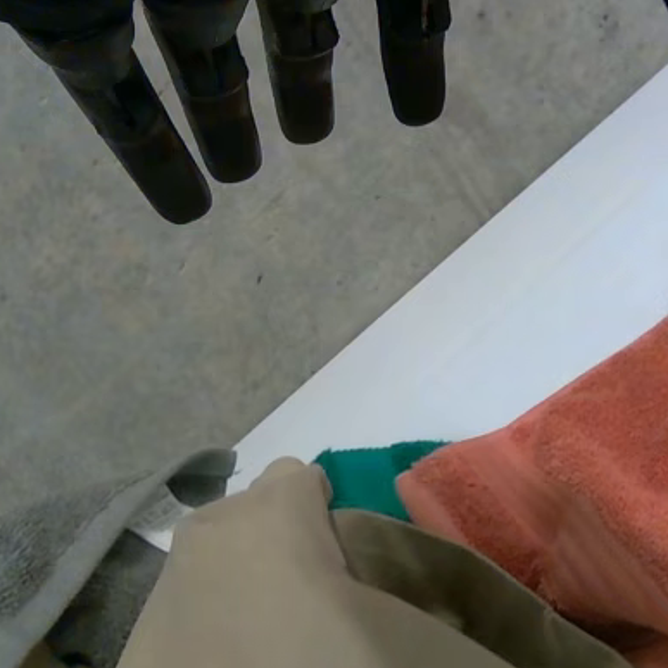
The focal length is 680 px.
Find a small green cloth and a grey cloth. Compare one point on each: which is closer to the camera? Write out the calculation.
Small green cloth: at (361, 475), depth ≈ 40.3 cm
Grey cloth: at (56, 572), depth ≈ 32.0 cm
Comparison: 32.0 < 40.3
Closer to the camera: grey cloth
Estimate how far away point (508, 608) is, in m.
0.231
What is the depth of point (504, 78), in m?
0.638
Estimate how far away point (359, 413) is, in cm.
51.9
